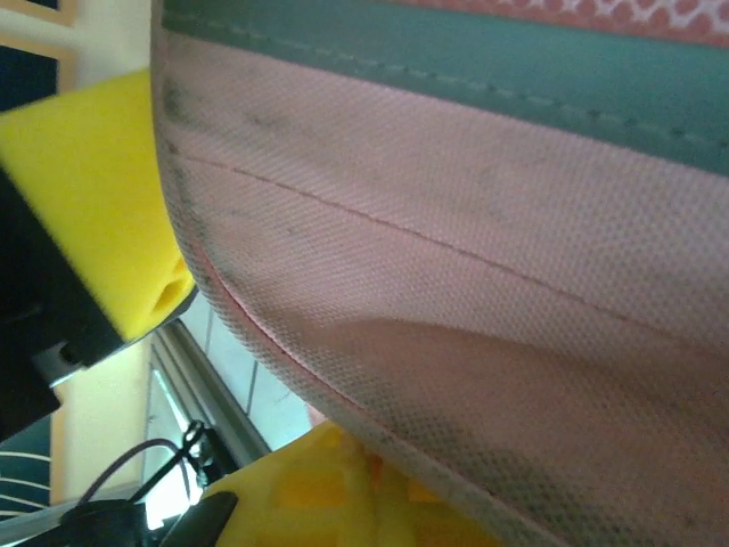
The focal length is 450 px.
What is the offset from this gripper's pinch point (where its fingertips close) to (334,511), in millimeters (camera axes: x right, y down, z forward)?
(-6, -3, -33)

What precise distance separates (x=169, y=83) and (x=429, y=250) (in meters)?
0.06

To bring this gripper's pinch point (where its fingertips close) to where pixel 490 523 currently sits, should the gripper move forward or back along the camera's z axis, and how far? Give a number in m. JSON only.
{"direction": "back", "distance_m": 0.036}

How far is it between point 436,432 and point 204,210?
2.33 inches

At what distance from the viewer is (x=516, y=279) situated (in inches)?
2.93

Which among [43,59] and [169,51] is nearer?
[169,51]

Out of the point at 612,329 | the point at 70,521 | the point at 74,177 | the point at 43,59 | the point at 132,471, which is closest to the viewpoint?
the point at 612,329

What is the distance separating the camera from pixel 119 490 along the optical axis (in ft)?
2.07

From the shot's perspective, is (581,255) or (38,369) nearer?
(581,255)

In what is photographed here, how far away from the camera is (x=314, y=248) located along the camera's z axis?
0.09 m

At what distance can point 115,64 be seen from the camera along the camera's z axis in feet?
1.49

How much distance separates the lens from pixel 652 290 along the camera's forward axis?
0.212 ft

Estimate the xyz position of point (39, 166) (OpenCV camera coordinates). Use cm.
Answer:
(-7.1, -2.4, 9.8)

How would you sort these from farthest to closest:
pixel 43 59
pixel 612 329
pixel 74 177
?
pixel 43 59 → pixel 74 177 → pixel 612 329

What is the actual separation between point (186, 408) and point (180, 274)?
0.43 meters

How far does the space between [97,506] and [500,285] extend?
353mm

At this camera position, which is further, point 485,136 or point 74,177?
point 74,177

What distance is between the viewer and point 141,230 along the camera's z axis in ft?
0.34

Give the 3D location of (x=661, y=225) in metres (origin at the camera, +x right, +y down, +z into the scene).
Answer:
(0.042, -0.008, 0.063)

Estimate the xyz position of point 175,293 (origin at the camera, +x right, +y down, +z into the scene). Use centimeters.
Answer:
(-4.8, 0.4, 11.4)

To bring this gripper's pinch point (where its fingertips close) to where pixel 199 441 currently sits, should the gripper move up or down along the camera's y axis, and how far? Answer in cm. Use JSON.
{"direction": "down", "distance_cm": 12.3}

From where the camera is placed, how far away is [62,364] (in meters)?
0.12

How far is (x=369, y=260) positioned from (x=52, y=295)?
3.14 inches

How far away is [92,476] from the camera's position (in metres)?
0.61

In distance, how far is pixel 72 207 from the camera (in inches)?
3.94

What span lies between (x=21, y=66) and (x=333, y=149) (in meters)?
0.49

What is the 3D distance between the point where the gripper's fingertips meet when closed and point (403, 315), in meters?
0.03
